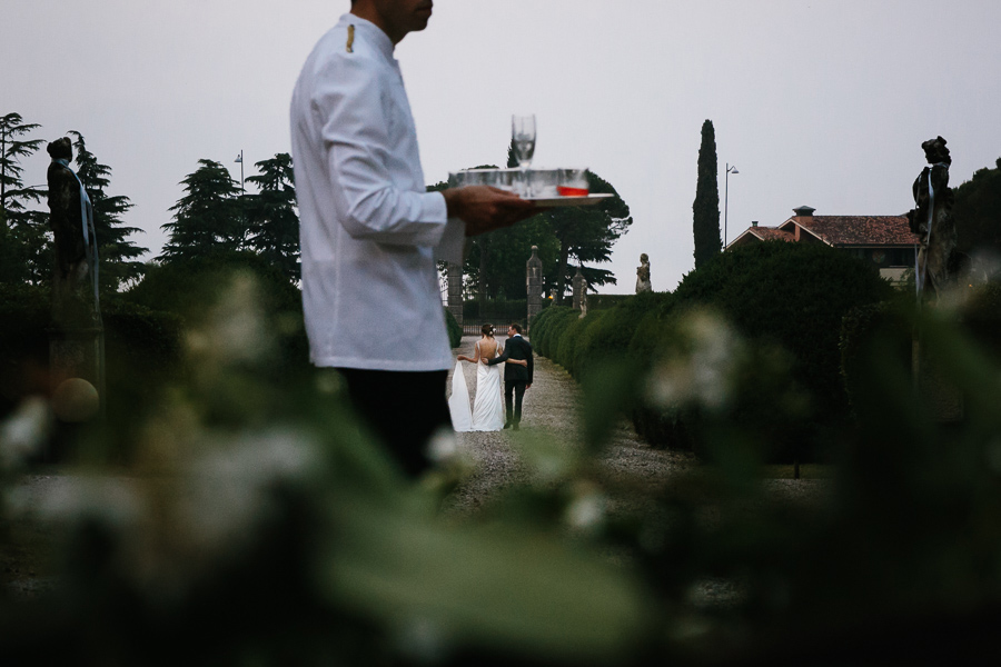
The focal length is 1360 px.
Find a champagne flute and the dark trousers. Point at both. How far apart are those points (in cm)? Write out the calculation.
Champagne flute: pixel (523, 143), depth ≈ 310.6 cm
Dark trousers: pixel (400, 410), depth ≈ 312.5 cm
Difference in the image plane ≈ 67.1 cm
Depth difference = 312.5 - 310.6 = 1.9 cm
Straight-line distance = sqrt(difference in the image plane^2 + depth difference^2) = sqrt(67.1^2 + 1.9^2) = 67.1 cm
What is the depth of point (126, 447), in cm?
155.6
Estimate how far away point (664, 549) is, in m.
1.570
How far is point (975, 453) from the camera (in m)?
1.527
